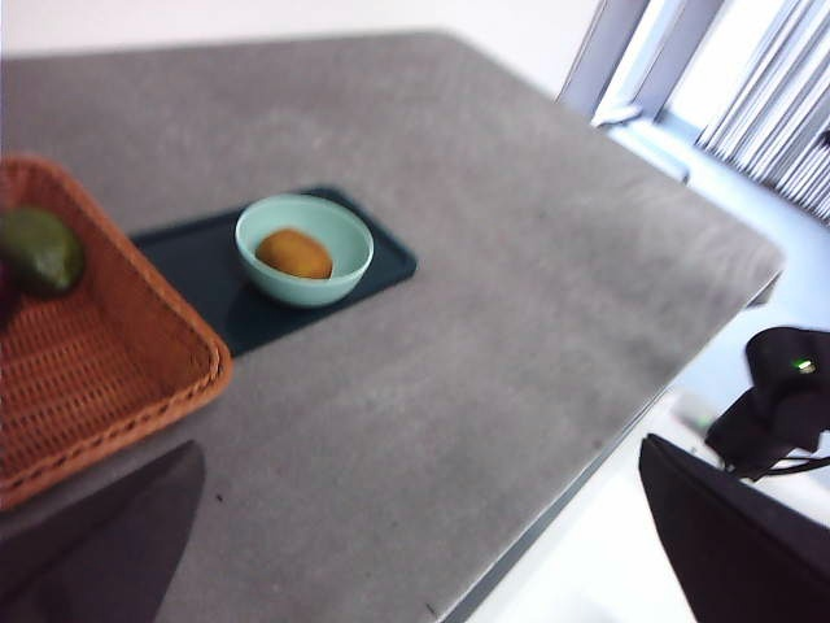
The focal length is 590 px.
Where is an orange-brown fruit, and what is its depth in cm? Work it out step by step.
Pixel: (295, 253)
Edge pixels: (264, 238), (331, 272)
Size in the image = sqrt((331 - 264)**2 + (272 - 238)**2) = 75 px
True size ~ 6.7 cm
Distance from the camera = focal length * true size / size in the image = 590 * 6.7 / 75 = 52.7 cm
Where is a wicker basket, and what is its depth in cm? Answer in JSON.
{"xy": [91, 377], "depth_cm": 42.4}
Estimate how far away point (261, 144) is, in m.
0.709
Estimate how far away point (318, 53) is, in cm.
94.0
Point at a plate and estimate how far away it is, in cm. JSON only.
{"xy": [196, 266], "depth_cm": 53.8}
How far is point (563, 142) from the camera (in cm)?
96.7
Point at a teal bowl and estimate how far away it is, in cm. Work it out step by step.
Pixel: (340, 266)
Edge pixels: (235, 232), (367, 268)
Size in the image = sqrt((367 - 235)**2 + (268 - 232)**2) = 137 px
True size ~ 12.0 cm
Distance from the camera = focal length * true size / size in the image = 590 * 12.0 / 137 = 51.7 cm
